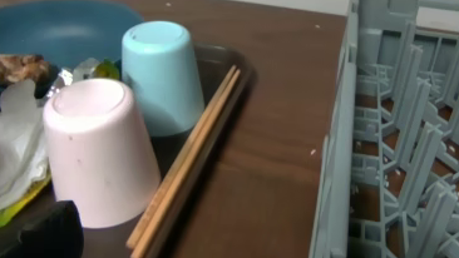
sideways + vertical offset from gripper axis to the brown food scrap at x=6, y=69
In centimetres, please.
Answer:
left 27.0, then down 7.9
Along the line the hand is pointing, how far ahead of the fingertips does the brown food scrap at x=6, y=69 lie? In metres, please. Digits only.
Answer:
0.292
